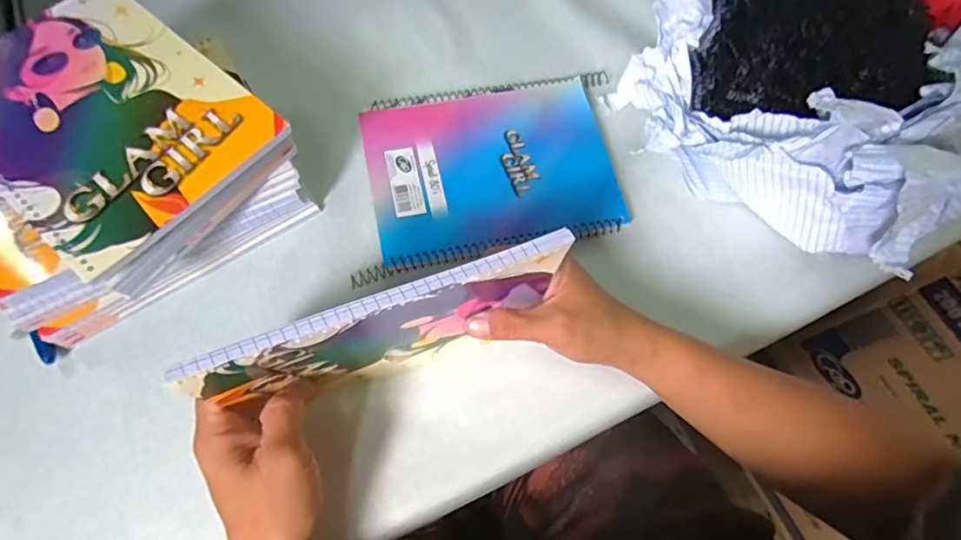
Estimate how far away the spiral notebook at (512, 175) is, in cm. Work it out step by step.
Edge pixels: (371, 193), (608, 151)
Real span ≈ 19.9 cm
Span in pixels = √((608 − 371)² + (193 − 151)²) = 241 px
Focal length ≈ 540 px
Depth = focal length × real span ÷ span in pixels = 540 × 19.9 ÷ 241 = 44.6 cm
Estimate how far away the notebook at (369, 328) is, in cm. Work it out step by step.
Edge pixels: (166, 380), (575, 239)
Real span ≈ 24.7 cm
Span in pixels = √((575 − 166)² + (380 − 239)²) = 433 px
Depth = focal length × real span ÷ span in pixels = 540 × 24.7 ÷ 433 = 30.8 cm
